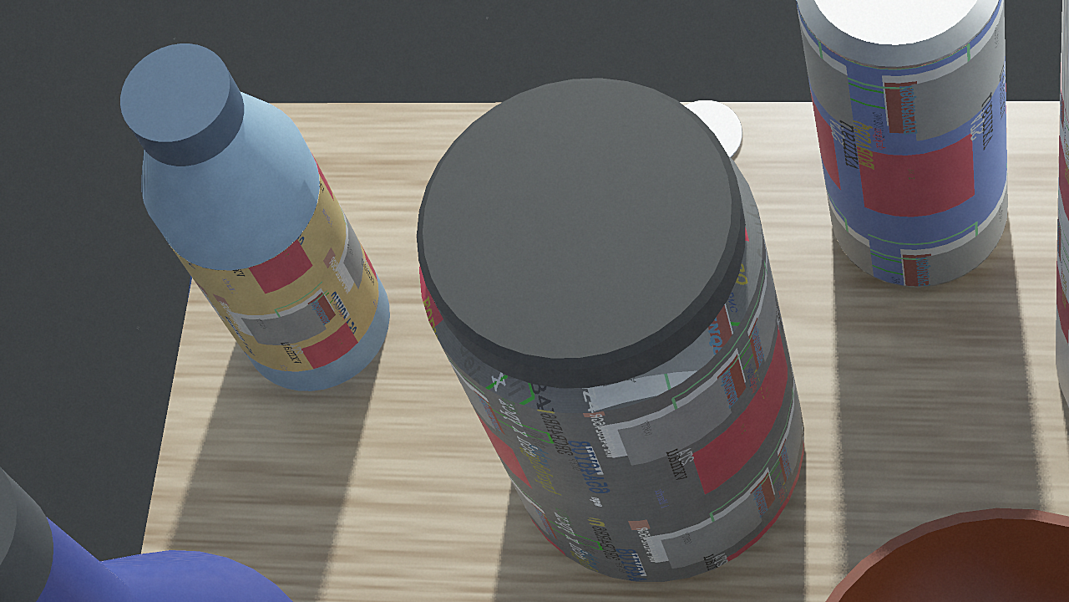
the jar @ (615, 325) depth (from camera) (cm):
56.3
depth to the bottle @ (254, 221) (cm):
65.0
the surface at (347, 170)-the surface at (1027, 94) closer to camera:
surface at (347, 170)
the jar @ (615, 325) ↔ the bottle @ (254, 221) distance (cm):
13.2
